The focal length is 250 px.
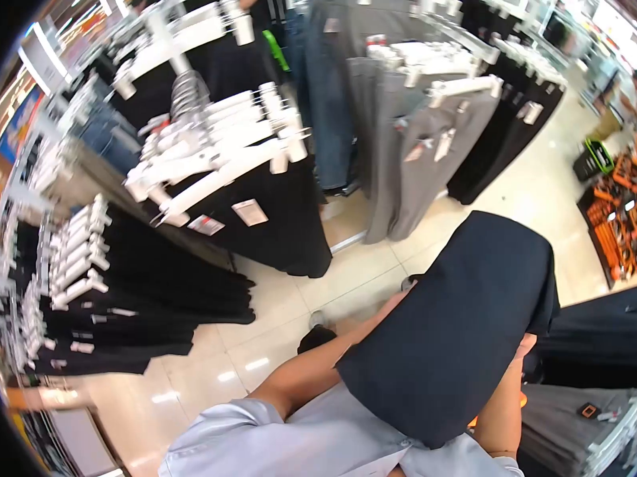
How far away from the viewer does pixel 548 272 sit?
170mm

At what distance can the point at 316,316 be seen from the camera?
4.340 ft

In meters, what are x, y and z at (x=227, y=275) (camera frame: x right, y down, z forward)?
(-0.536, 0.213, 1.353)

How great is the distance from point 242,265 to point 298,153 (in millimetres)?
1249

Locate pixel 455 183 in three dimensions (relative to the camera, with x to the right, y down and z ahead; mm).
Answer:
(811, -335, 1267)

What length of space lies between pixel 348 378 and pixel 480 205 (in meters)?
1.694

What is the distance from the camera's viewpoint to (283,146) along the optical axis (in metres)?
0.359

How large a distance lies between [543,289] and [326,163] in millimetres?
1081

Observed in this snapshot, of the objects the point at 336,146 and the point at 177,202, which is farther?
the point at 336,146

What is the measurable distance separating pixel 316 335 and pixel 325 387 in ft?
1.420

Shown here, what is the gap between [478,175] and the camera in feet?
3.694

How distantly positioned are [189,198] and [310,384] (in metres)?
0.354

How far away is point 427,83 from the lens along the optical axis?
39.8 centimetres

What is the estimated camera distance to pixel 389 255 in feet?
4.704

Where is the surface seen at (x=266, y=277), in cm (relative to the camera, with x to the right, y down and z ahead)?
(-31.3, 23.6, 144.1)

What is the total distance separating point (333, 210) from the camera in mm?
1481

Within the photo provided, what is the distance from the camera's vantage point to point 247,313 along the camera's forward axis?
1.353 m

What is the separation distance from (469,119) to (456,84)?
0.556 ft

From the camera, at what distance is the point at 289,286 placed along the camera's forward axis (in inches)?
55.79
